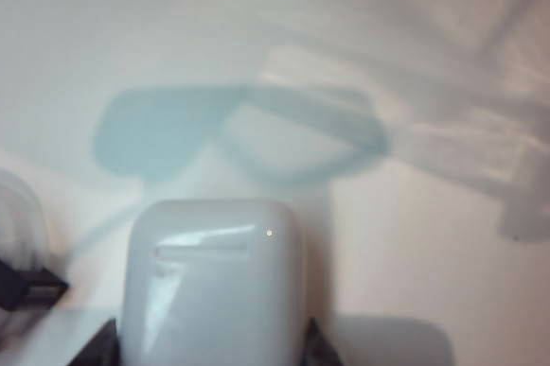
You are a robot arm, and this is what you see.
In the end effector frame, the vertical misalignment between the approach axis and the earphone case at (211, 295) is 0.4 inches up.
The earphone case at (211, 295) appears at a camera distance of 3.6 inches.
